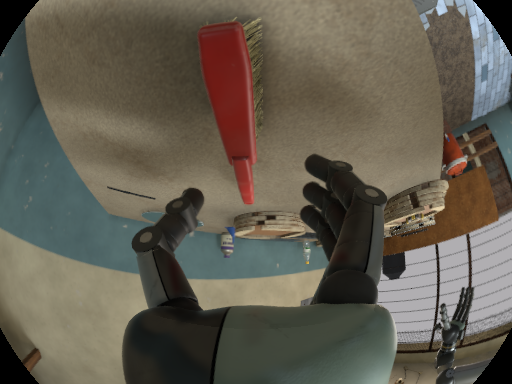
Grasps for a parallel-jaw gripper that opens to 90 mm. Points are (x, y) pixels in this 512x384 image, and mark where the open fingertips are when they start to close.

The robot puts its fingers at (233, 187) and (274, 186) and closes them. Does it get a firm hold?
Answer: No

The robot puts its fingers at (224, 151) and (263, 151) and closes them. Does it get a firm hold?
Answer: Yes

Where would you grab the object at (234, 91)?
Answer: [[218, 139], [265, 137]]

